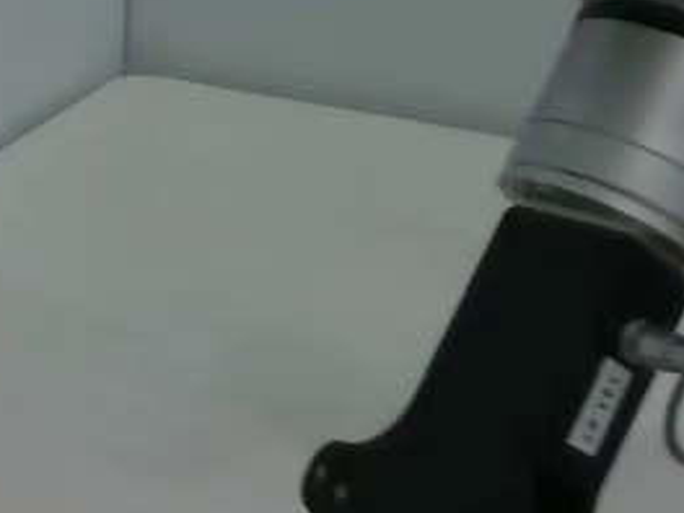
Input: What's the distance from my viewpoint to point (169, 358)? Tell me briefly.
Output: Close to 640 mm.
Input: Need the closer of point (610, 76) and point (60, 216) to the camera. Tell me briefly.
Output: Point (610, 76) is in front.
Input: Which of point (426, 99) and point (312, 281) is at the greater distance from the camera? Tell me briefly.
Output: It would be point (426, 99).
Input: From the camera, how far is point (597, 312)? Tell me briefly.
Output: The depth is 356 mm.
